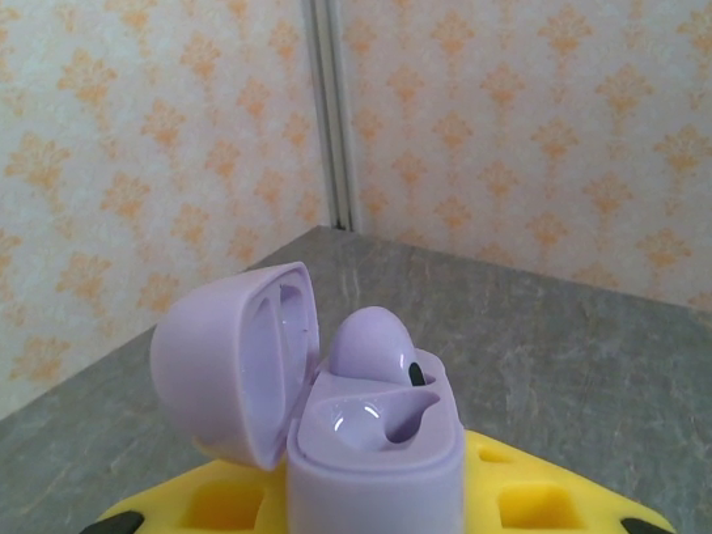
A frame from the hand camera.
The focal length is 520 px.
- If the image were rotated by four quarter turns, would the lilac charging case at 232,338 sit on the left or right?
A. right
B. left
- B
- A hand reaching in from which edge of the photo is less likely to knock the lilac charging case at 232,338, left or right?
A. left
B. right
- B
